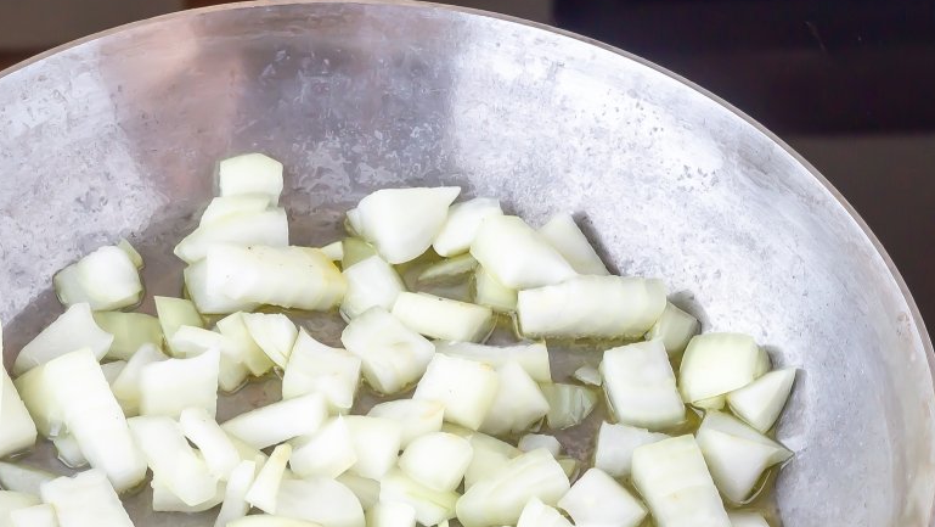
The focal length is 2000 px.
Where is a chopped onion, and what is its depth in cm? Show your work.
Location: (592, 307)
Edges: (517, 312), (665, 302)
Apparent size = sqrt((665 - 517)^2 + (312 - 302)^2) = 148 px
Actual size: about 2.9 cm
Depth = focal length * actual size / apparent size = 2000 * 2.9 / 148 = 39.2 cm
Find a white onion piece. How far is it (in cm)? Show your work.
Location: (264, 280)
Edges: (185, 278), (345, 280)
Apparent size = sqrt((345 - 185)^2 + (280 - 278)^2) = 160 px
Actual size: about 3.1 cm
Depth = focal length * actual size / apparent size = 2000 * 3.1 / 160 = 38.8 cm
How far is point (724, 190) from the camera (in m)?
0.386
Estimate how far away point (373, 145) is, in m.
0.413
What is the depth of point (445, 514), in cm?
36.7
